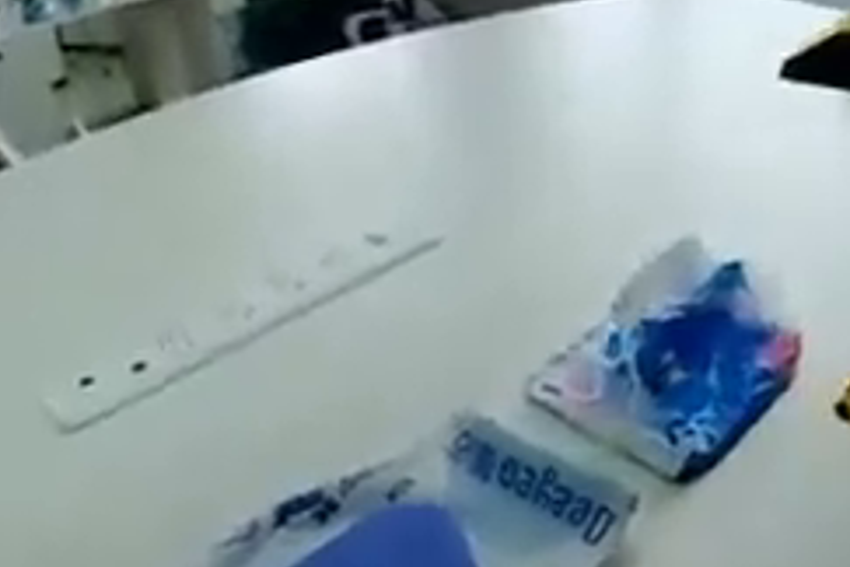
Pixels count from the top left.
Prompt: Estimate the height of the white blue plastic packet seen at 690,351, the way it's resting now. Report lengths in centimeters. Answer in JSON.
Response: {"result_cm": 5.1}

